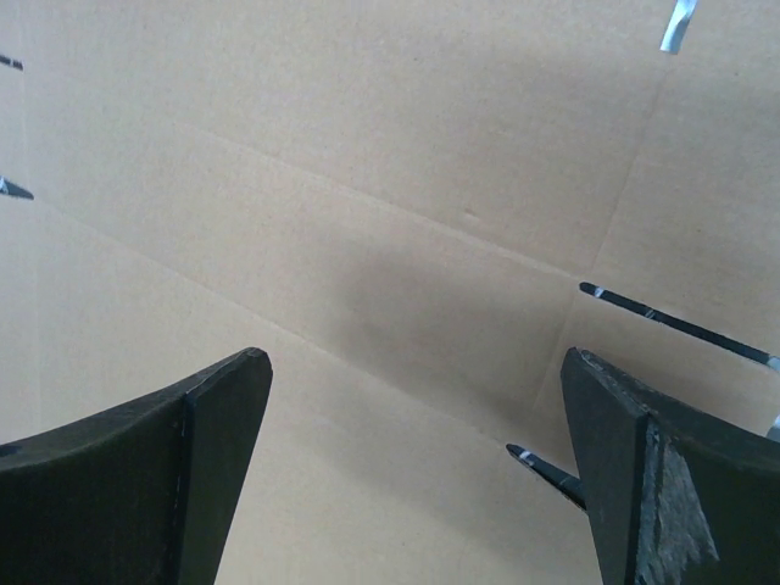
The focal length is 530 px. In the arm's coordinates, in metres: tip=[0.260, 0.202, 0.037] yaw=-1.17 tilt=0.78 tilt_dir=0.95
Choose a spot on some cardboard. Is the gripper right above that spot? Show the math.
Cardboard: at (340, 182)
Where the gripper would land: (448, 338)
Error right in the image ≈ -0.038 m
Error up in the image ≈ 0.049 m
Image right, in the arm's axes = (cos(yaw), sin(yaw)) = (cos(-1.17), sin(-1.17)) = (0.390, -0.921)
Image up, in the arm's axes = (-sin(yaw), cos(yaw)) = (0.921, 0.390)
Move = error right × image right + error up × image up = -0.038 × (0.390, -0.921) + 0.049 × (0.921, 0.390) = (0.030, 0.054) m
Goal = tip + move = (0.260, 0.202) + (0.030, 0.054) = (0.290, 0.256) m
Length of the move = √(0.030² + 0.054²) = 0.062 m
Lined up (within 0.02 m)? 0.062 ≥ 0.02, so no
